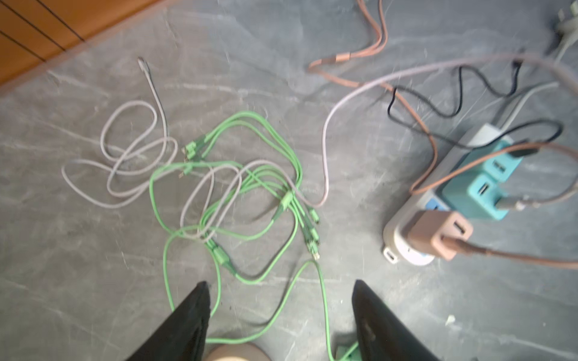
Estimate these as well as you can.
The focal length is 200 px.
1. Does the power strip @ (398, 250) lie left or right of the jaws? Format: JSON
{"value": "right"}
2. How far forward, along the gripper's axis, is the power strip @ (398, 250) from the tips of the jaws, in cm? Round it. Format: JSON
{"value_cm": 11}
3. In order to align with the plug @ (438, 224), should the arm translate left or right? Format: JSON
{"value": "right"}
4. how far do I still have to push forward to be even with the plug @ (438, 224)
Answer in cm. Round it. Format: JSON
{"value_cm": 9}
